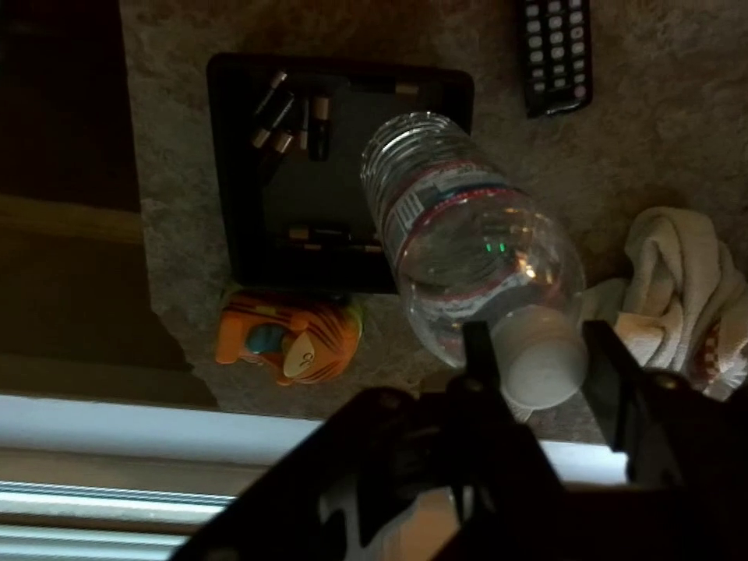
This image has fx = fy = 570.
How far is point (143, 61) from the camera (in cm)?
39.9
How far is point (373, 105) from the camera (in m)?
0.415
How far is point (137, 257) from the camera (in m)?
0.929
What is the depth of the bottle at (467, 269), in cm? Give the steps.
True size ≈ 6.2 cm
Edges: (412, 326), (533, 202)
Apparent size = sqrt((533 - 412)^2 + (326 - 202)^2) = 173 px
Distance from the camera = focal length * true size / apparent size = 570 * 6.2 / 173 = 20.4 cm
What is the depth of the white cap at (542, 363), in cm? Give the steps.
True size ≈ 2.9 cm
Edges: (532, 305), (550, 406)
Apparent size = sqrt((550 - 532)^2 + (406 - 305)^2) = 103 px
Distance from the camera = focal length * true size / apparent size = 570 * 2.9 / 103 = 16.0 cm
